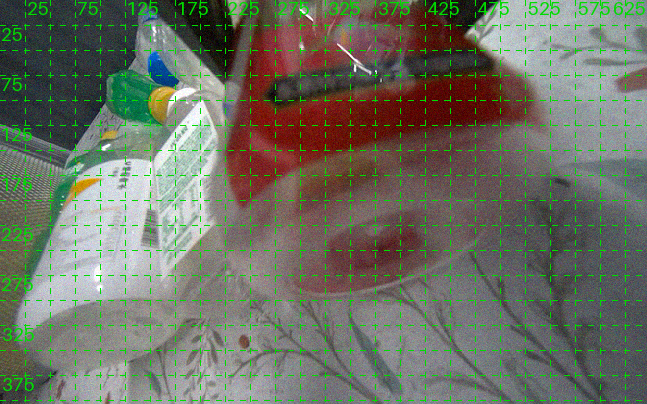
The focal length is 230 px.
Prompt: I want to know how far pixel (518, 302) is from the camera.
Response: about 0.070 meters

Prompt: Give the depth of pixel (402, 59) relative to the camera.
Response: about 0.063 meters

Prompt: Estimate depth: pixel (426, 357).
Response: about 0.077 meters

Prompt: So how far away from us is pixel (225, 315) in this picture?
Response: about 0.131 meters

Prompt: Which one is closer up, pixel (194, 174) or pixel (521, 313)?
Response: pixel (521, 313)

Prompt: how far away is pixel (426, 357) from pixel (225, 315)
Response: about 0.107 meters

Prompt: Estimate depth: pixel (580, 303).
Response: about 0.063 meters

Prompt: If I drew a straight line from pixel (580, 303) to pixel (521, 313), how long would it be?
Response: about 0.014 meters

